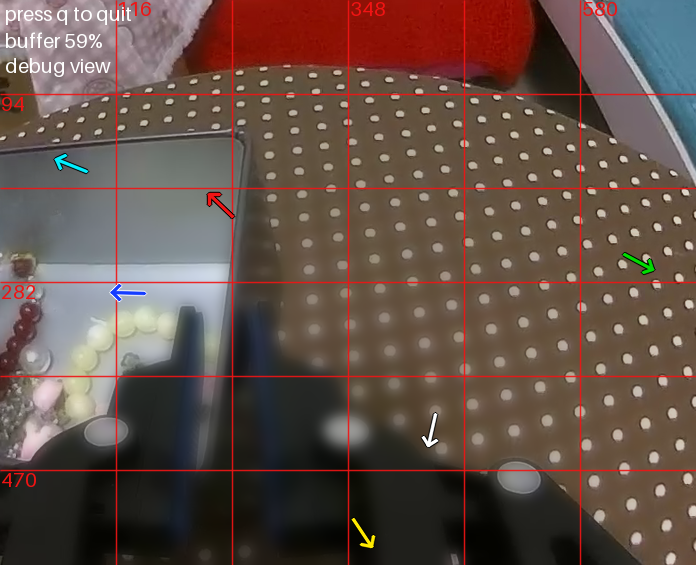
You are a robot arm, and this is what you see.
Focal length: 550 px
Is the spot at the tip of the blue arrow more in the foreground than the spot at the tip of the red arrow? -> no
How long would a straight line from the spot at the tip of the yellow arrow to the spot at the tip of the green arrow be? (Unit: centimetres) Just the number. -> 17.7
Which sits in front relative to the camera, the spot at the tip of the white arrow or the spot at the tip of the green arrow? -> spot at the tip of the white arrow
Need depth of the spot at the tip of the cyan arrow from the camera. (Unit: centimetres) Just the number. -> 14.6
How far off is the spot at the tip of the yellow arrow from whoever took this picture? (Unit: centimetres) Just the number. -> 6.4
